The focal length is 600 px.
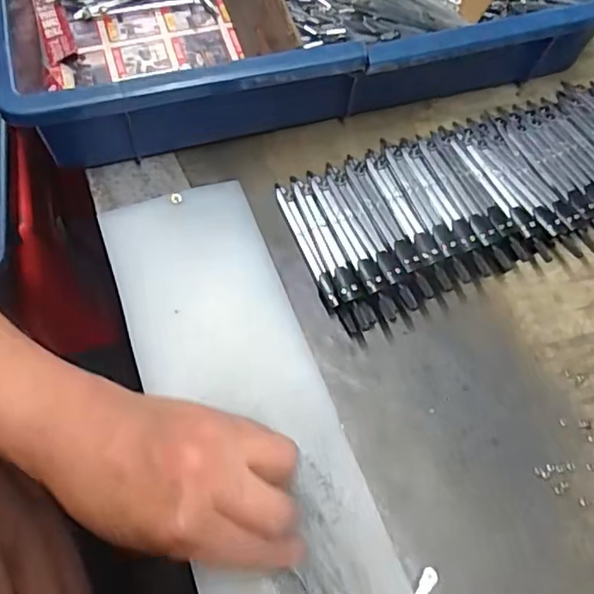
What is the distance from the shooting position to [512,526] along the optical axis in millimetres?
315

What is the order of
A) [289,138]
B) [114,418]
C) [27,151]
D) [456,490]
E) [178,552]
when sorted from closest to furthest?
[178,552]
[114,418]
[456,490]
[289,138]
[27,151]

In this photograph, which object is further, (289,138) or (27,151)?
(27,151)

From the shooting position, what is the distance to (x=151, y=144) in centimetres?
38.2

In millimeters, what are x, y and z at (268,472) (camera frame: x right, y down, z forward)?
(-13, 75, 267)

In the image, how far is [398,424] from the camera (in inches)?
13.24

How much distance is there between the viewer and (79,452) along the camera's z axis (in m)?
0.261

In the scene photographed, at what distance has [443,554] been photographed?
0.307 m

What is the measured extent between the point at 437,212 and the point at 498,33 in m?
0.123

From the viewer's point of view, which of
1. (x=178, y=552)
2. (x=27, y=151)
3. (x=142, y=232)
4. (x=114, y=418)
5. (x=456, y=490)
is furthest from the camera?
(x=27, y=151)

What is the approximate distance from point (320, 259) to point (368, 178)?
6.9 cm

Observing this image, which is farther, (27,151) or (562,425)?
(27,151)

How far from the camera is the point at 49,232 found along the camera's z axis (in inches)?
22.68

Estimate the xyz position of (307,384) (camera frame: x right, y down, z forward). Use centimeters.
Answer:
(0.5, 4.7, 33.5)

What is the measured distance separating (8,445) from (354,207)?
9.27 inches

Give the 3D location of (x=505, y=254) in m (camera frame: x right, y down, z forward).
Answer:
(0.130, -0.028, 0.371)

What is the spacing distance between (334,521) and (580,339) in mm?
184

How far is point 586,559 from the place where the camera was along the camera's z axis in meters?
0.311

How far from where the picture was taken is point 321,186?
1.274 ft

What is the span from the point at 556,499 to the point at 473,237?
152mm

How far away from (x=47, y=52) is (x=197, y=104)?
0.161m

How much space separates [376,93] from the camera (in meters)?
0.403

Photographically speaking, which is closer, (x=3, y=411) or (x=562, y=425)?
(x=3, y=411)
